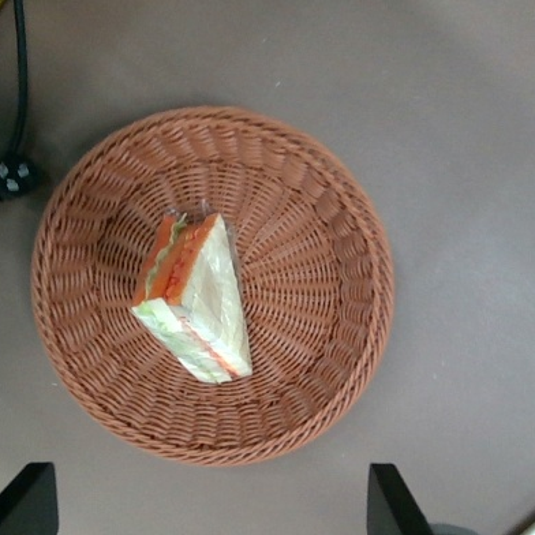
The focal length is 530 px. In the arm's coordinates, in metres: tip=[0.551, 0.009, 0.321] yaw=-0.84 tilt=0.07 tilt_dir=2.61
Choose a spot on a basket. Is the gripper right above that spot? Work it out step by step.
Basket: at (341, 239)
Spot straight below the gripper: (262, 298)
Gap right in the picture ≈ 0.065 m
Gap up in the picture ≈ 0.050 m
Picture right, in the arm's axes = (cos(yaw), sin(yaw)) = (cos(-0.84), sin(-0.84)) = (0.667, -0.745)
Picture up, in the arm's axes = (-sin(yaw), cos(yaw)) = (0.745, 0.667)
Move = gap right × picture right + gap up × picture up = 0.065 × (0.667, -0.745) + 0.050 × (0.745, 0.667) = (0.081, -0.015) m
Target = tip + move = (0.551, 0.009) + (0.081, -0.015) = (0.632, -0.006) m
Length of the move = √(0.081² + (-0.015)²) = 0.082 m
Lined up (within 0.02 m)? 0.082 ≥ 0.02, so no
